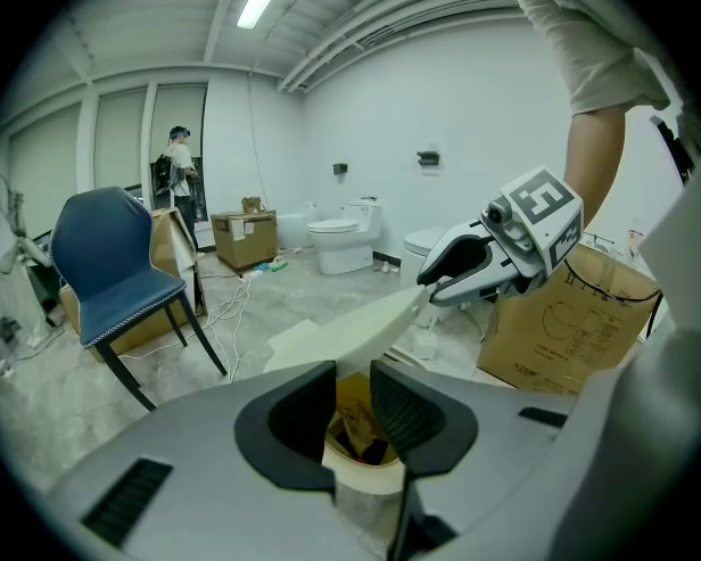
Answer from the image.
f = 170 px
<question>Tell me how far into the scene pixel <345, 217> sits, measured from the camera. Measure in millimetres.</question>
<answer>1821</answer>
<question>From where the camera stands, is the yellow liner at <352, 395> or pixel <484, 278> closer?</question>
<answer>pixel <484, 278></answer>
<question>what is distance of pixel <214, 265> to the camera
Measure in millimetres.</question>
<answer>1722</answer>
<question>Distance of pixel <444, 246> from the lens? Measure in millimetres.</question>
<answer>204</answer>
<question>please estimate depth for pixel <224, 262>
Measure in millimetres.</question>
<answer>1800</answer>
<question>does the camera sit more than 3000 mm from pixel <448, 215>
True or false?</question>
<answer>false</answer>
